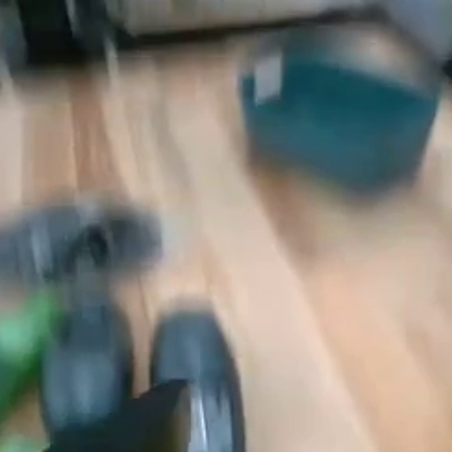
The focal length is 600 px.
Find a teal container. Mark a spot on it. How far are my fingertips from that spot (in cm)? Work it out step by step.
Where the fingertips would meet: pixel (344, 409), depth ≈ 10.9 cm
Teal container: pixel (338, 117), depth ≈ 53.5 cm
Forward = object depth - fingertip depth = 53.5 - 10.9 = 42.6 cm
Right of the fingertips ≈ 3.5 cm
Down from the fingertips ≈ -18.6 cm
Total distance = √(forward² + right² + down²) = √(42.6² + 3.5² + (-18.6)²) = 46.6 cm
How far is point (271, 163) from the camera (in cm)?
49.6
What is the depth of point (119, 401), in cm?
28.8
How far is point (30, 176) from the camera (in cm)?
48.4
